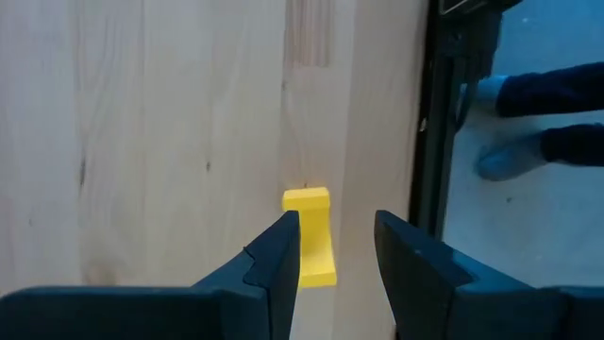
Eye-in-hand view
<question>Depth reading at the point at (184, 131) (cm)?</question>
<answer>21.7</answer>
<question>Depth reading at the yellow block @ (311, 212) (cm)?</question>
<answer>20.8</answer>
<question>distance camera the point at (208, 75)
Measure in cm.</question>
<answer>21.4</answer>
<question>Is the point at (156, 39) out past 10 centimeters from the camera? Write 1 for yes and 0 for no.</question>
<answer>1</answer>
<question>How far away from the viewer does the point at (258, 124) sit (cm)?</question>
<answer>22.0</answer>
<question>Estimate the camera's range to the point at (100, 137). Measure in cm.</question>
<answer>21.4</answer>
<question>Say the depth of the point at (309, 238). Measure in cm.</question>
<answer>21.2</answer>
